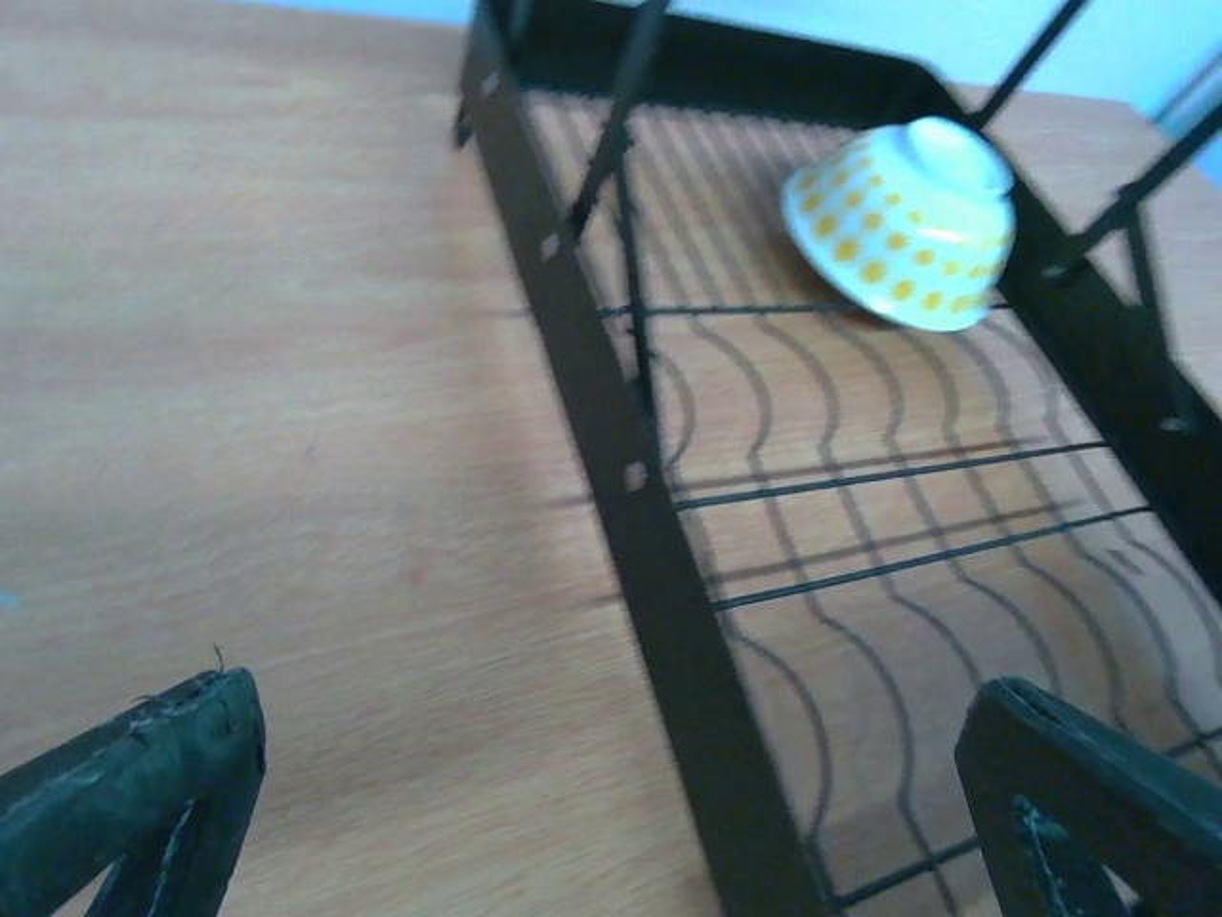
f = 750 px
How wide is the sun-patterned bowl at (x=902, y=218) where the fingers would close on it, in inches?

4.3 inches wide.

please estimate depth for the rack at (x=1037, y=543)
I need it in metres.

I'd estimate 0.331 metres.

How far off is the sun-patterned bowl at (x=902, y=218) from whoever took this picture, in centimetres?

The depth is 34.0 centimetres.

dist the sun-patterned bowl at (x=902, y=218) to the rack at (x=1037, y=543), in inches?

Around 6.2 inches.

